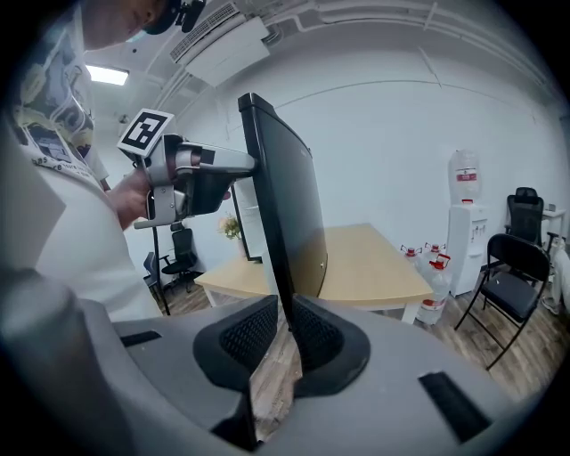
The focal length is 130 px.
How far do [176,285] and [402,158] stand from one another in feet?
12.100

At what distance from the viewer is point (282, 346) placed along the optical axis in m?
0.845

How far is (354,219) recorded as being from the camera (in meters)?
1.150

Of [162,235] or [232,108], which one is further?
[162,235]

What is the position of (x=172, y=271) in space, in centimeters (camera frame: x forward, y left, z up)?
(174.4, 183.3, -67.5)

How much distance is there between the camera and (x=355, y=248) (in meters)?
0.652

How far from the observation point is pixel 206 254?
2134 millimetres

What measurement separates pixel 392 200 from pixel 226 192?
1.318 metres

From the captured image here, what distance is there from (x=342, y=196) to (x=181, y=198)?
1.231 m

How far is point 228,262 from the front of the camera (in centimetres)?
81.9

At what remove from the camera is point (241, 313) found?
0.231 ft

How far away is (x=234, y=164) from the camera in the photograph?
0.166 meters

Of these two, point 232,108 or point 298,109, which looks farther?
point 232,108

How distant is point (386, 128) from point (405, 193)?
619mm

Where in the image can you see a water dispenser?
[464, 223]

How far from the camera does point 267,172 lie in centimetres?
18.6

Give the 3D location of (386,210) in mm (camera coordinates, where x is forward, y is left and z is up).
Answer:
(1029, -892, 168)

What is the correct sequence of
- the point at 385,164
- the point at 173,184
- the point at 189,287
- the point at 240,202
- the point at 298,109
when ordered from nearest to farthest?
the point at 173,184, the point at 240,202, the point at 385,164, the point at 298,109, the point at 189,287
